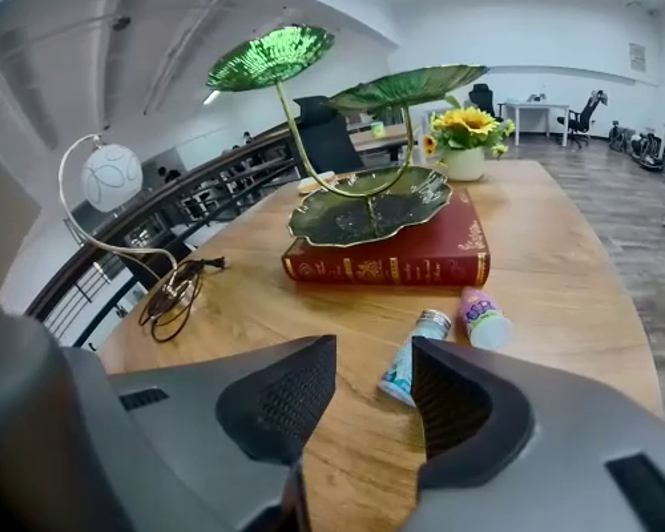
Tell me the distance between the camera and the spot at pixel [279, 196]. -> roughly 77.9 centimeters
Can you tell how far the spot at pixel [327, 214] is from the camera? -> roughly 32.9 centimeters
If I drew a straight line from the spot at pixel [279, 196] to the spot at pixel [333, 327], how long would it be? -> roughly 67.5 centimeters
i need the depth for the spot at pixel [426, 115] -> roughly 315.2 centimeters
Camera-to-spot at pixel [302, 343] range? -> roughly 10.2 centimeters
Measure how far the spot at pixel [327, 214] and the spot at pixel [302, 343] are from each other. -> roughly 25.9 centimeters
